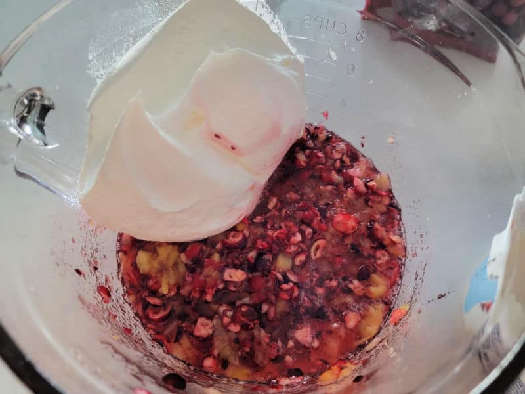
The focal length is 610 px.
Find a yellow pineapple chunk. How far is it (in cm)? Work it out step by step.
Pixel: (371, 322)
Edges: (359, 344), (380, 303)
Size in pixels = √((380 - 359)² + (344 - 303)²) = 46 px
Actual size ≈ 2.1 cm
Distance = focal length × actual size / size in pixels = 610 × 2.1 / 46 = 27.8 cm
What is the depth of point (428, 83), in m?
0.296
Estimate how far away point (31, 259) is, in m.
0.238
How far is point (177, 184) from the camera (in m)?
0.246
